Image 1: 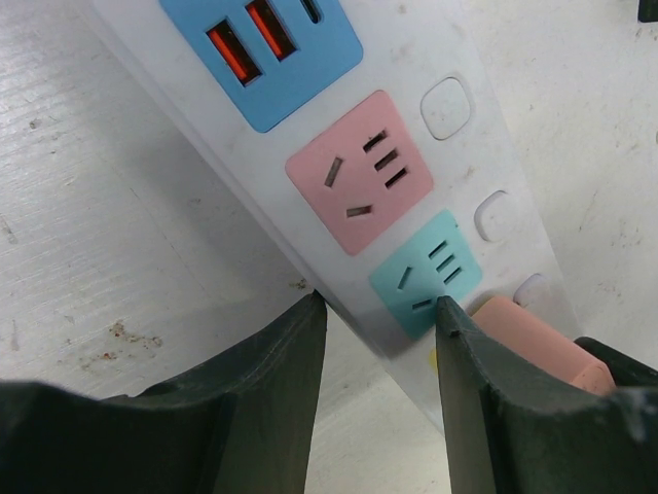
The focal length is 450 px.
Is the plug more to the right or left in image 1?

right

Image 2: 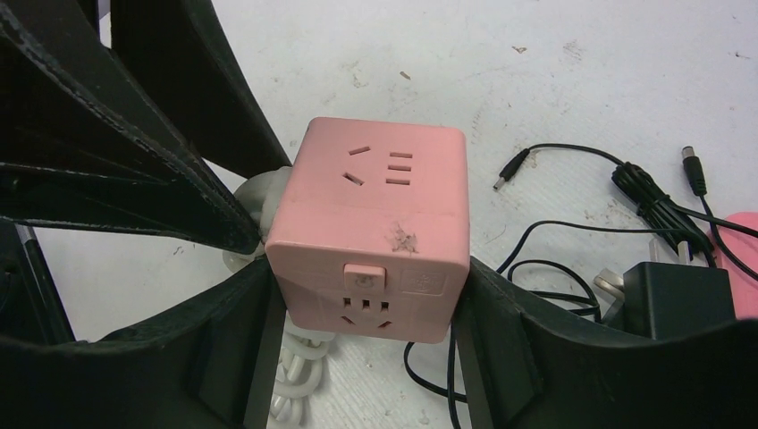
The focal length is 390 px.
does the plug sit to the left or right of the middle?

right

